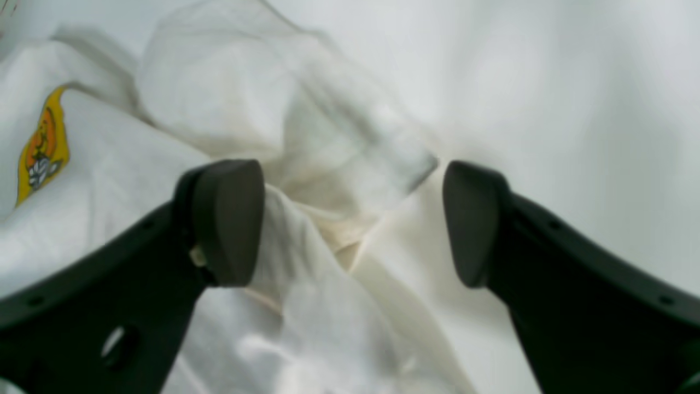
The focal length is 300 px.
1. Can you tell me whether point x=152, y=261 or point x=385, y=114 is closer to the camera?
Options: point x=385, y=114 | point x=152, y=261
point x=152, y=261
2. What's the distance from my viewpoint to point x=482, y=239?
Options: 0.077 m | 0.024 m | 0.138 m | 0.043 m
0.077 m
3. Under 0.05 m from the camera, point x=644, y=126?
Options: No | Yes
No
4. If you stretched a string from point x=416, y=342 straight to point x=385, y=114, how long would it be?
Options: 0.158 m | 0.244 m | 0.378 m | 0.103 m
0.103 m
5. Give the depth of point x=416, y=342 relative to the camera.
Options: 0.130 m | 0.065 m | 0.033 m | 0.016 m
0.130 m
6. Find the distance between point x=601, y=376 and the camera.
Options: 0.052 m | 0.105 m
0.052 m
